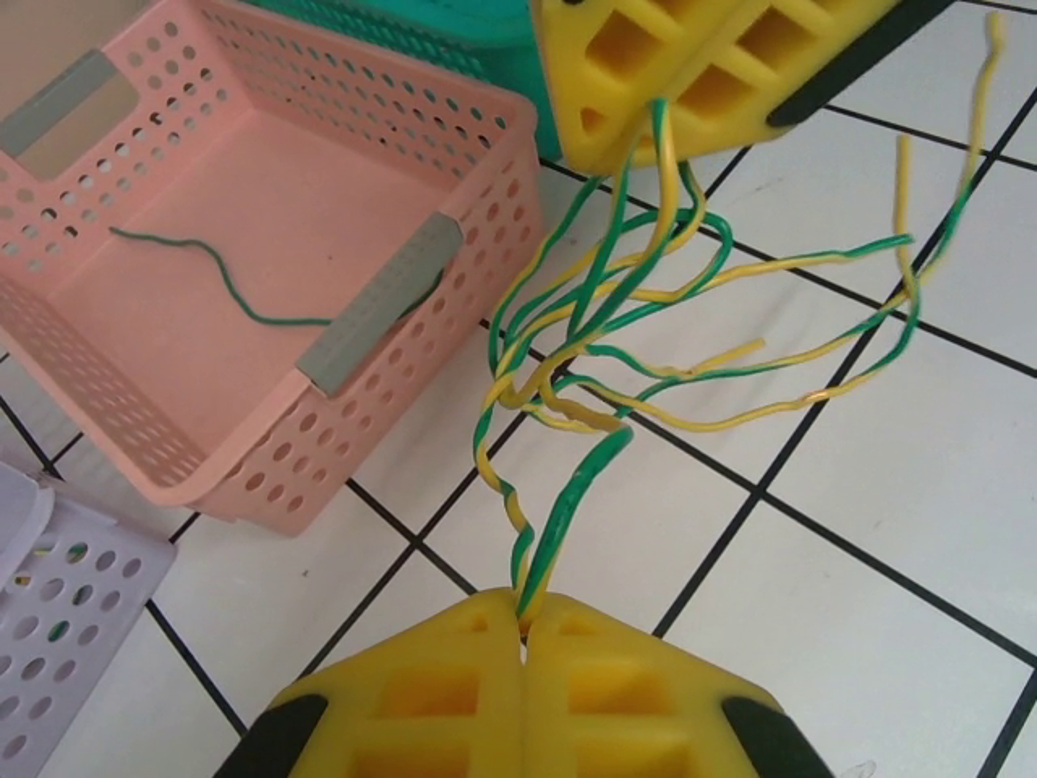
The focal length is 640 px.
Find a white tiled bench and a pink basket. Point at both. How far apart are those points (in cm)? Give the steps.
White tiled bench: pixel (875, 535), depth ≈ 23.2 cm
Pink basket: pixel (486, 179), depth ≈ 24.6 cm
Gap in the image plane ≈ 19.6 cm
Depth gap = 24.6 - 23.2 = 1.4 cm
Distance = √(gap in the image plane² + depth gap²) = √(19.6² + 1.4²) = 19.6 cm
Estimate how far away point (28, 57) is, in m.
0.438
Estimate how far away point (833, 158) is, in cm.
31.4
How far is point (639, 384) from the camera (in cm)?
28.3
